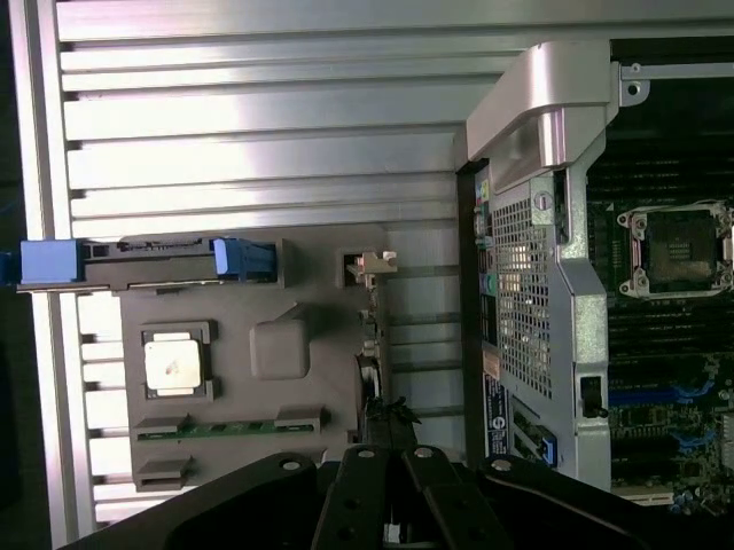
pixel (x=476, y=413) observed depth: 14.4 in
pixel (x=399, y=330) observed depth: 15.0 in
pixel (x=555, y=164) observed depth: 8.5 in
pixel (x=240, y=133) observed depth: 14.6 in
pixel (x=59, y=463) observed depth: 14.7 in
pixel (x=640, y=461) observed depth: 14.5 in
